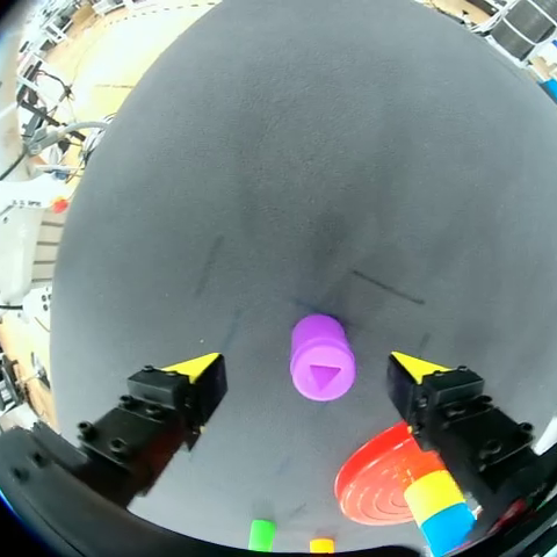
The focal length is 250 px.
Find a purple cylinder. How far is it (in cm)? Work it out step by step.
Position in the image: (322, 360)
Endpoints: (291, 357), (353, 357)
Size in the image = 353 - 291 = 62 px
Physical size ≈ 2.8 cm
Distance from the camera = focal length × physical size / size in the image = 250 × 2.8 / 62 = 11.3 cm
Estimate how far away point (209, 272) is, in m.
0.157
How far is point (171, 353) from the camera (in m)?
0.160
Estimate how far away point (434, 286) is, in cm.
15.9
